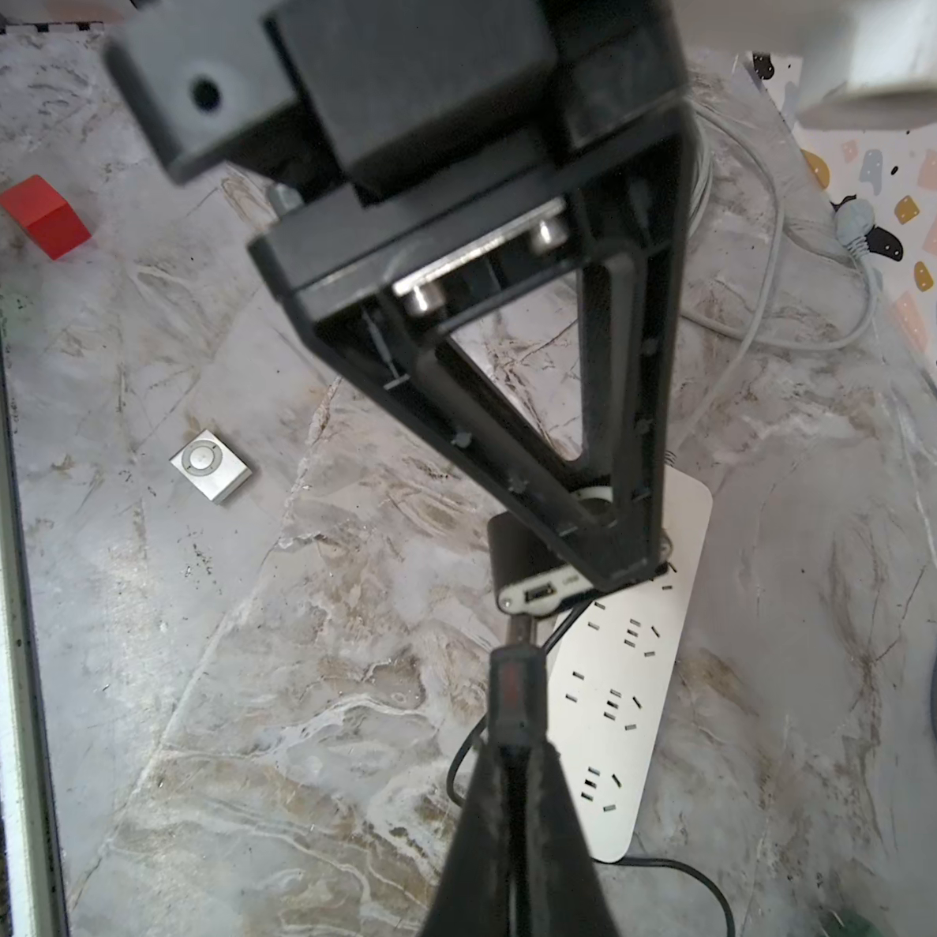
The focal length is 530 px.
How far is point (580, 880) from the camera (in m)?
0.065
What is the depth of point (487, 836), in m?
0.072
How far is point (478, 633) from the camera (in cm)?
34.4
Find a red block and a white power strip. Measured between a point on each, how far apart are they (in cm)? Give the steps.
Red block: pixel (31, 202), depth ≈ 34.4 cm
White power strip: pixel (616, 653), depth ≈ 32.9 cm
Offset across the image ≈ 46.1 cm
Depth offset = 34.4 − 32.9 = 1.5 cm
Total distance = √(offset across the image² + depth offset²) = √(46.1² + 1.5²) = 46.1 cm
